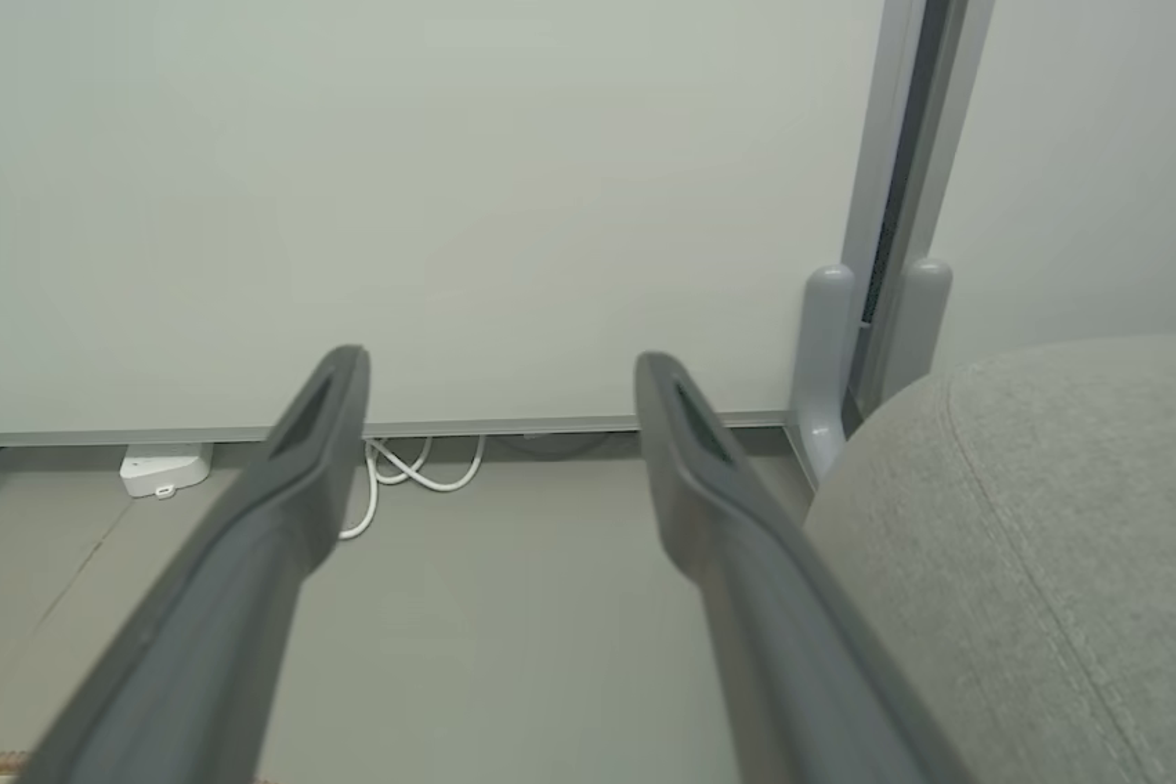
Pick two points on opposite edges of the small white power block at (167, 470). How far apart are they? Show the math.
Real size: about 10.1 cm
Edge pixels: (119, 472), (209, 470)
Size in pixels = sqrt((209 - 119)^2 + (472 - 470)^2) = 90 px
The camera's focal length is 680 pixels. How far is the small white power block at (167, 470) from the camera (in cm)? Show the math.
Depth = focal length * real size / size in pixels = 680 * 10.1 / 90 = 76.3 cm
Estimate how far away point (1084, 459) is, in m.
0.241
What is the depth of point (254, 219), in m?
0.596
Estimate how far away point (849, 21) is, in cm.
47.2
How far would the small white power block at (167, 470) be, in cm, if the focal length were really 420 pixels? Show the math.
Depth = focal length * real size / size in pixels = 420 * 10.1 / 90 = 47.1 cm
